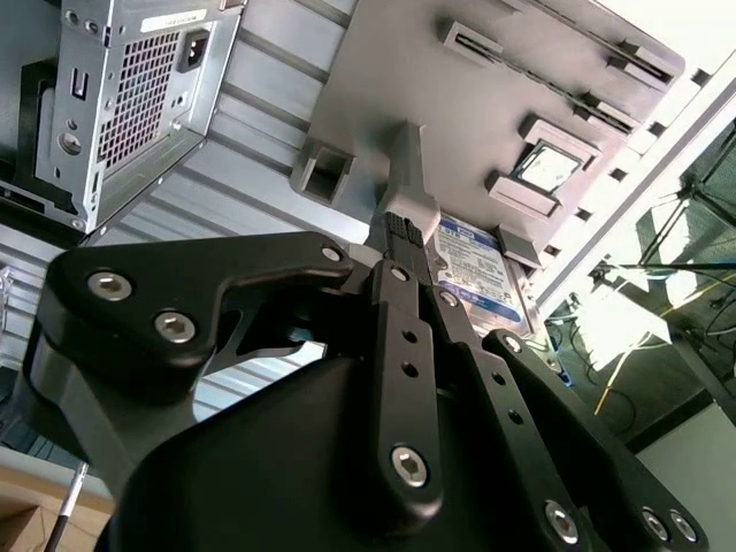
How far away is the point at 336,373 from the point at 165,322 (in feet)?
0.10

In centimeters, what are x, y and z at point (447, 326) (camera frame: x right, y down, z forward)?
(2.1, 1.3, 11.5)

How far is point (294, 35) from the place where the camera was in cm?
31.4

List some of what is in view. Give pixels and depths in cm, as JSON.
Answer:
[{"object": "disk", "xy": [478, 270], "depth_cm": 31.6}]

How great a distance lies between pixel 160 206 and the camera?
1.298ft

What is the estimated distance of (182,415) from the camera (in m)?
0.07

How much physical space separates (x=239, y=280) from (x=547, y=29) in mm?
301

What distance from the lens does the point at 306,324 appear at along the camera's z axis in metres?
0.12

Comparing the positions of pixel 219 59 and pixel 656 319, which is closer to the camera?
pixel 219 59

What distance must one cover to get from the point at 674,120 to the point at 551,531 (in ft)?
1.20

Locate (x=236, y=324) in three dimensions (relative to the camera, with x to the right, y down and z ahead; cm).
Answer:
(-2.8, 1.1, 9.6)

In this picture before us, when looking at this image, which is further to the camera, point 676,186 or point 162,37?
point 676,186

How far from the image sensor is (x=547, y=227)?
14.83 inches

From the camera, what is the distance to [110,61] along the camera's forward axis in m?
0.17

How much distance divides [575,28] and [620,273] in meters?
1.17

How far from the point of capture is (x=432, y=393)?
0.08 metres

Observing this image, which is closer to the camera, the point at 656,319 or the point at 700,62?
the point at 700,62

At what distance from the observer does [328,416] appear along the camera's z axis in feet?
0.25
